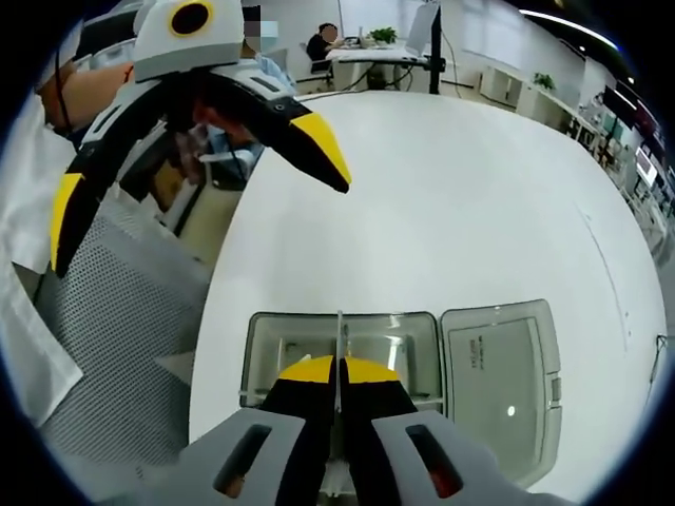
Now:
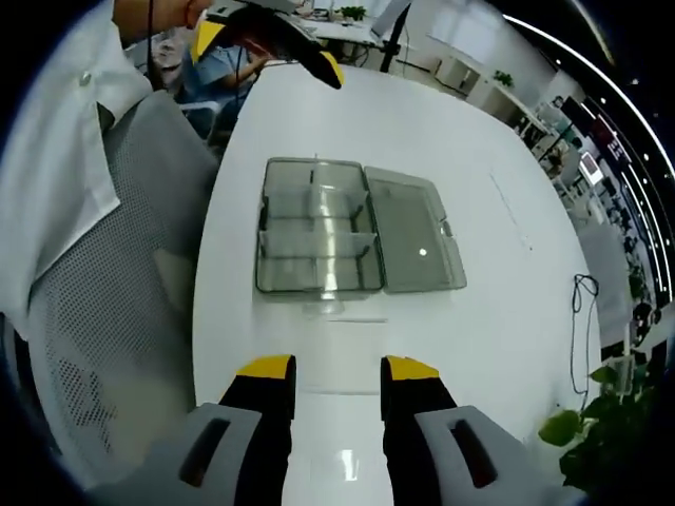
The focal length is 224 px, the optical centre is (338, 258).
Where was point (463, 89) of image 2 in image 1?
[509, 100]
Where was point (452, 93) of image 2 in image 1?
[502, 107]
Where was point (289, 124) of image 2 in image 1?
[312, 196]
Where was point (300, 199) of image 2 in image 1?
hidden
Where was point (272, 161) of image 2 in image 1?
[256, 318]
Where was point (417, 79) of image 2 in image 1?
[462, 98]
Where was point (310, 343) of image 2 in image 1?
out of view
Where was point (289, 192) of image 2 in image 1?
[304, 349]
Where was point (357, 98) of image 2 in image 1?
[410, 135]
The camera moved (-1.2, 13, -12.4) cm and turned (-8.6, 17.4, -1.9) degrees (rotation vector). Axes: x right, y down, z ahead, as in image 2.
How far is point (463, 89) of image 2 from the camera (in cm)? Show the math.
Same point in image 1: (509, 100)
Lens distortion: too large to triangulate
Estimated depth: about 301.6 cm
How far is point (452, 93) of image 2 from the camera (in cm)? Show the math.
Same point in image 1: (502, 107)
Lens distortion: too large to triangulate
Estimated depth: about 292.4 cm
